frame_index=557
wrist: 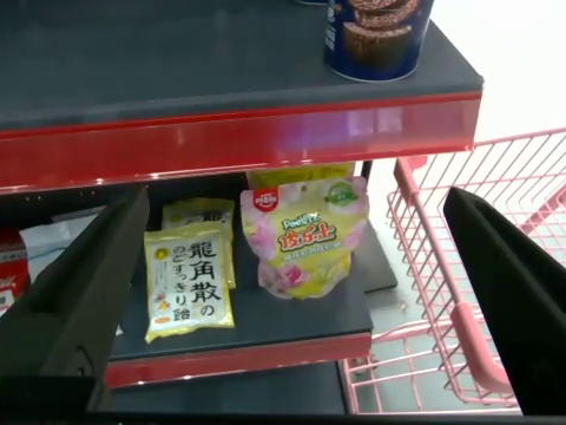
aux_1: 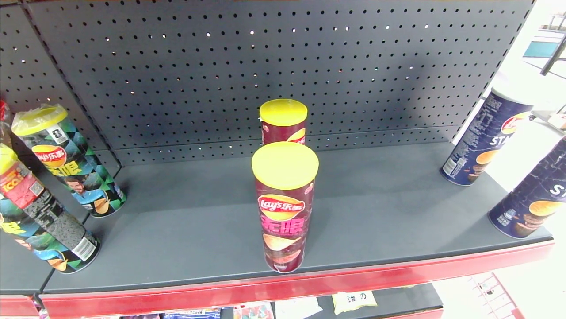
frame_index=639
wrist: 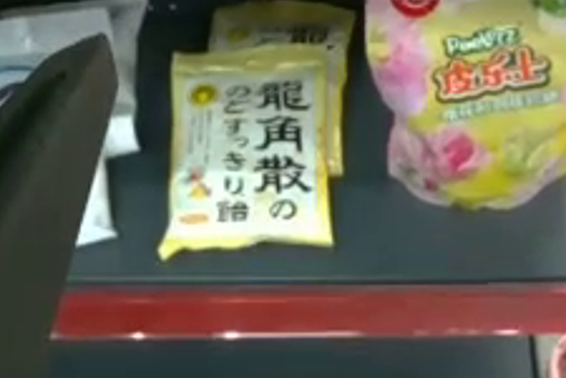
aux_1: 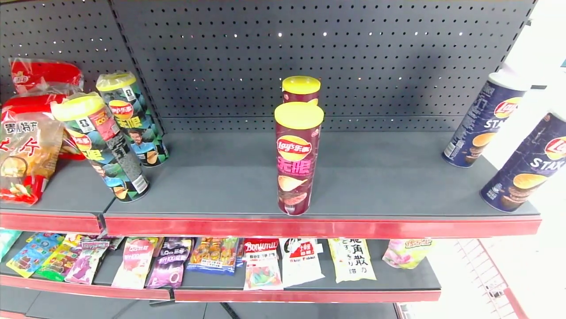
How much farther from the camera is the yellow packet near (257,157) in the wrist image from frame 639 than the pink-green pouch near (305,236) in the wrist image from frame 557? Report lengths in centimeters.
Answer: 12.9 cm
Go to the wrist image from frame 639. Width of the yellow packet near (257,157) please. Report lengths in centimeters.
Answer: 12.7 cm
